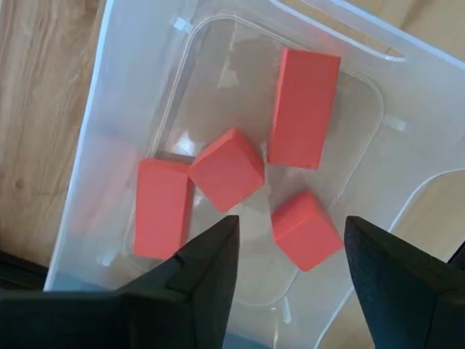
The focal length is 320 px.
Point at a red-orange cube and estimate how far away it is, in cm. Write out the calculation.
Pixel: (308, 238)
Endpoints: (285, 204), (323, 260)
Size in pixels = √((323 - 285)² + (260 - 204)²) = 68 px
Real size ≈ 4.0 cm
Distance from the camera = focal length × real size / size in pixels = 320 × 4.0 / 68 = 18.8 cm
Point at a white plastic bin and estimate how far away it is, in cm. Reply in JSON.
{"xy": [190, 51], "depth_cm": 17.2}
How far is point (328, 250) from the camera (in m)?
0.180
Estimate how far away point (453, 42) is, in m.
0.177
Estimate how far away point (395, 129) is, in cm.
19.3
